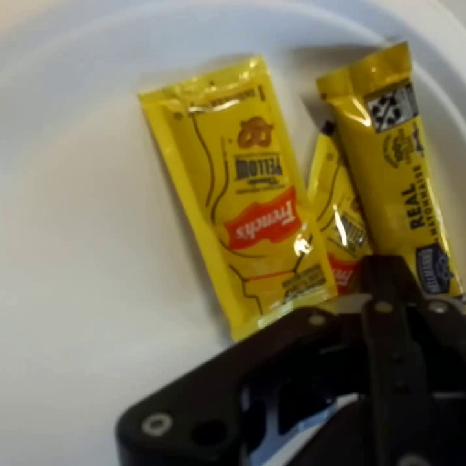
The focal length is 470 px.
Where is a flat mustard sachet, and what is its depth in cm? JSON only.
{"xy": [239, 194], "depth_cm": 14.4}
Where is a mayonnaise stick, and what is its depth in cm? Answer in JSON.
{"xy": [394, 167], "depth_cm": 15.6}
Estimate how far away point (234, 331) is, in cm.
15.2
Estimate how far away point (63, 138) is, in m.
0.128
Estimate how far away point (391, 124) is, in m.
0.151
